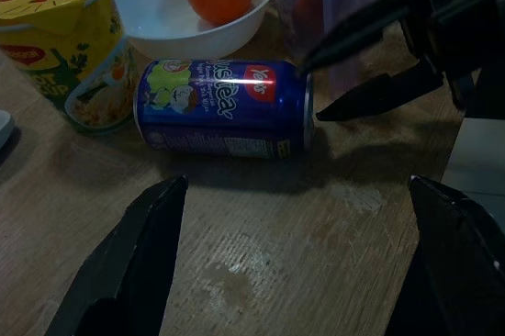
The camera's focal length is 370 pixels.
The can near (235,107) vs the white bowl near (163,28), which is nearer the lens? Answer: The can
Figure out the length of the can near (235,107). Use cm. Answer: 11.6 centimetres
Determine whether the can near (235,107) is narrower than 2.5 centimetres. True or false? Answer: False
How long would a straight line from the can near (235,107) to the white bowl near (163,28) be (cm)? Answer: 19.9 centimetres
